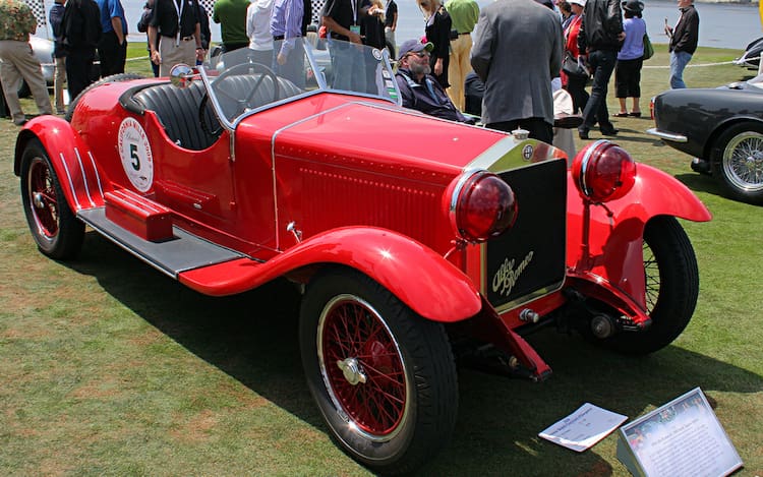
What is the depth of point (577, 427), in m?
3.180
